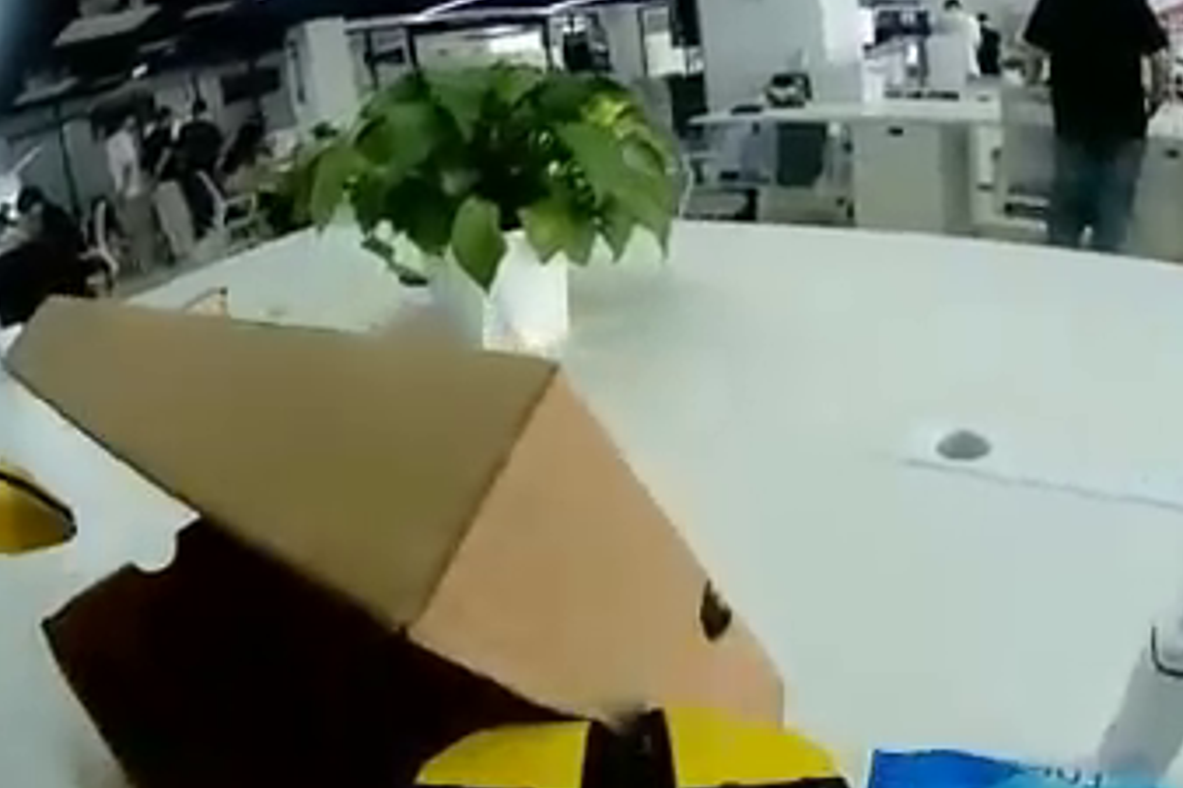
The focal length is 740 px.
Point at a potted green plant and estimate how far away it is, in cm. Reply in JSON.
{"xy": [477, 180], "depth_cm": 63.0}
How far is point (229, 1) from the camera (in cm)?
497.4
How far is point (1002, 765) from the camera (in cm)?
21.2
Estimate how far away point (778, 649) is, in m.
0.34
